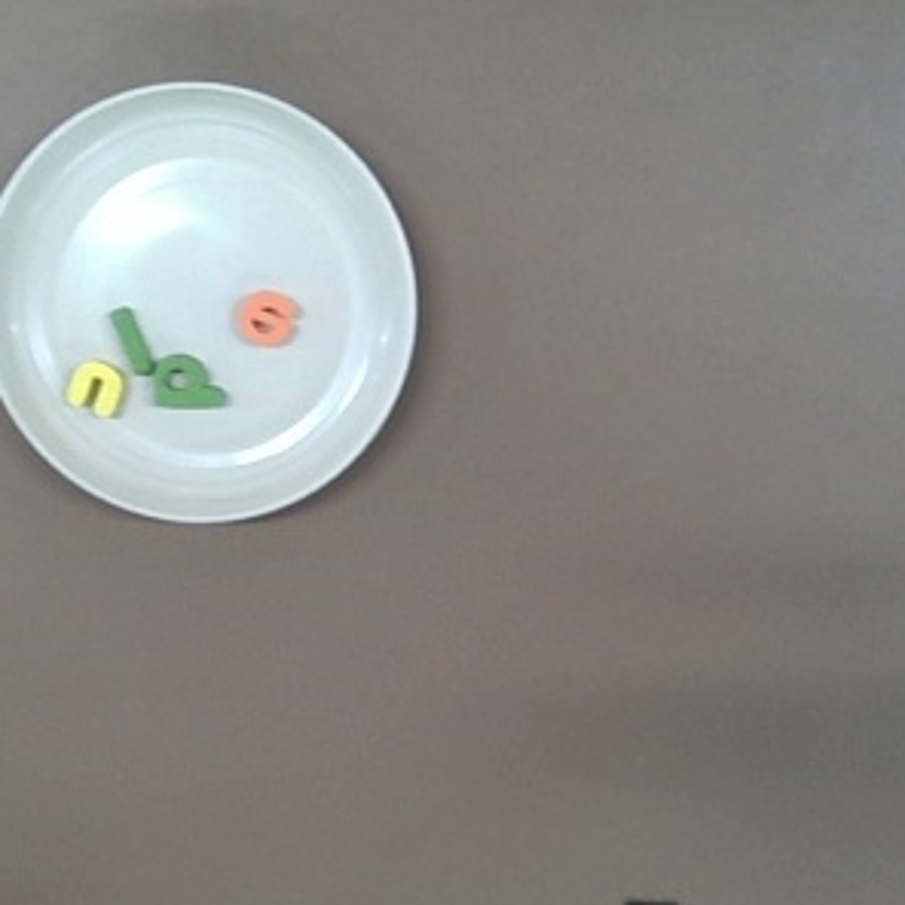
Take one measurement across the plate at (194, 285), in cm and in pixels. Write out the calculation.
True span ~ 19.9 cm
Edges: (195, 84), (195, 521)
Apparent span = 521 - 84 = 437 px
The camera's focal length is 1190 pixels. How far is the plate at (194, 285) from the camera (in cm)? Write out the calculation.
Depth = focal length * true span / apparent span = 1190 * 19.9 / 437 = 54.2 cm
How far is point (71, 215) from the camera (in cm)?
54.7
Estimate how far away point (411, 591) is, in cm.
58.5
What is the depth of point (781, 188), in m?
0.551
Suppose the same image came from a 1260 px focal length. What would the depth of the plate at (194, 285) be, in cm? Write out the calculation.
Depth = focal length * true span / apparent span = 1260 * 19.9 / 437 = 57.4 cm
